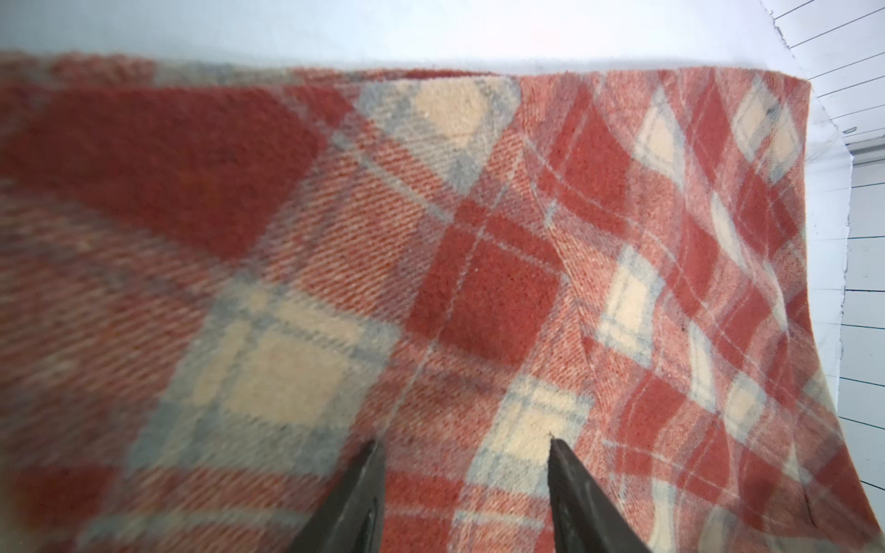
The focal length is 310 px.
Query: Depth of the plaid cloth near [462, 266] from the viewer in inches?
Result: 4.1
Query: Before grasping the plaid cloth near [462, 266], what lateral and vertical alignment move is needed in inches?
Result: 0.1 right, then 1.7 up
